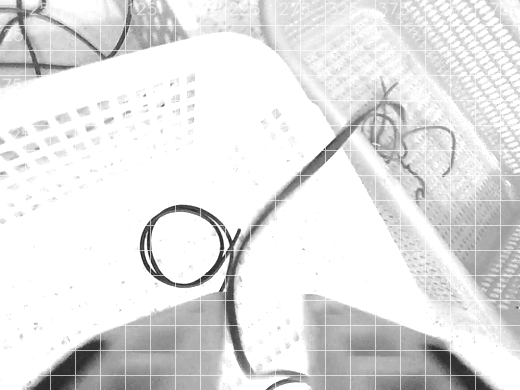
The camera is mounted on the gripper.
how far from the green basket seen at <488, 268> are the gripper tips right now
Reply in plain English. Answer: About 13.6 inches straight-line.
